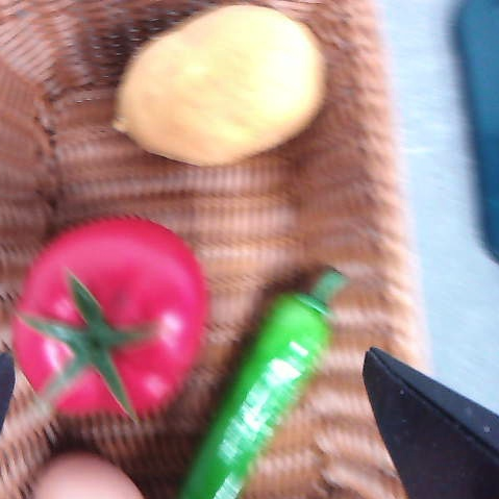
- Can you see an orange-yellow oval fruit?
- Yes.
- Find the green pepper and give the pixel. Don't guess: give 'missing' if it isn't shown.
- (267, 392)
